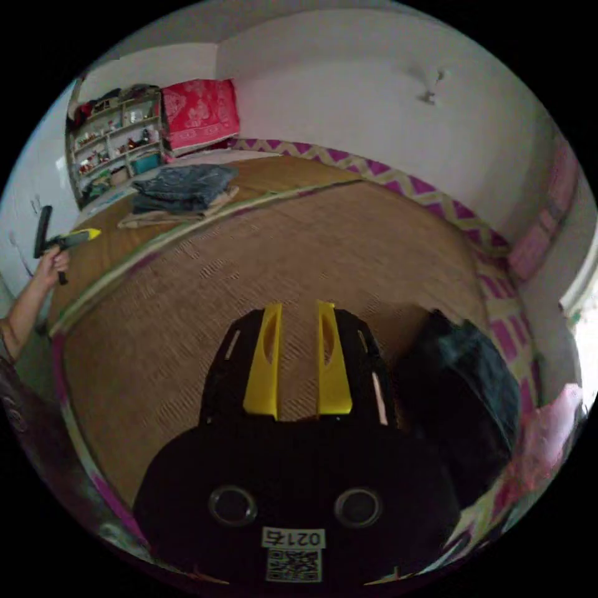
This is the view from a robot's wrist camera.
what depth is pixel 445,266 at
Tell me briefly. The range from the camera to pixel 445,266 is 504 millimeters.
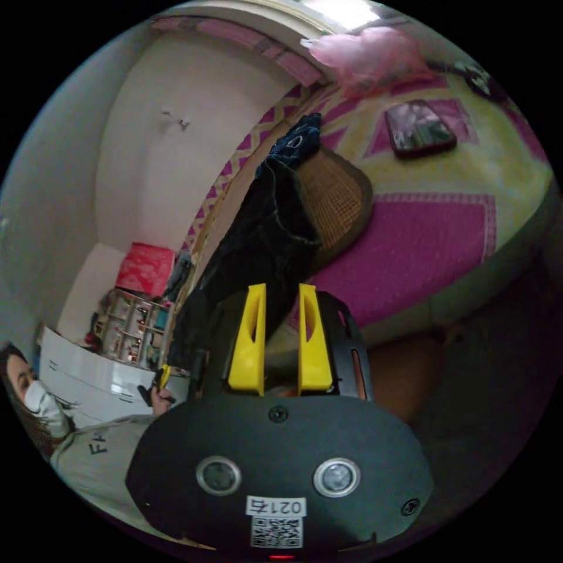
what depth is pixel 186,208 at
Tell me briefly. The range from the camera to pixel 186,208 is 2017 millimeters.
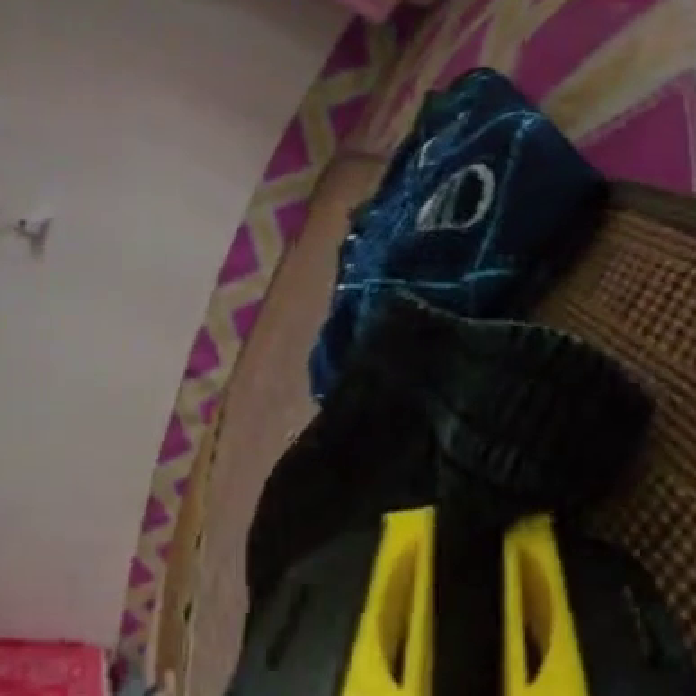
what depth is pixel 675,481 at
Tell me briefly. The range from the camera to pixel 675,481 is 135 millimeters.
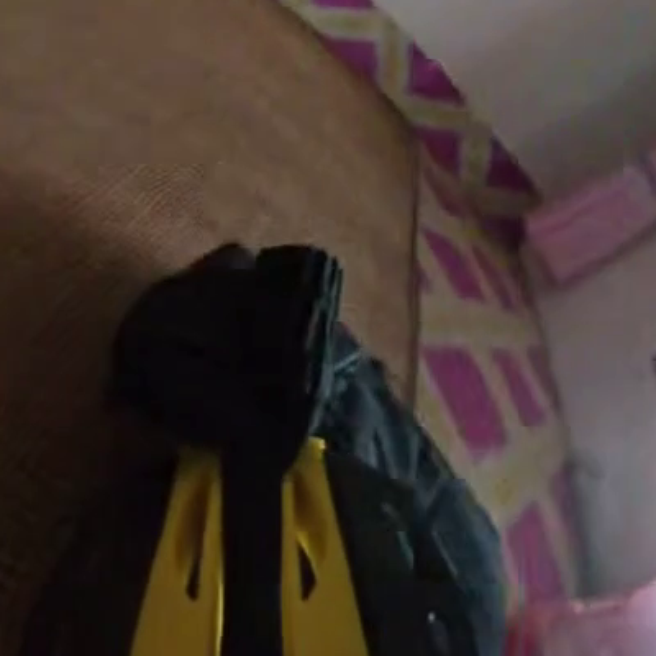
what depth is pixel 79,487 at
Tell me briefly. The range from the camera to pixel 79,487 is 210 millimeters.
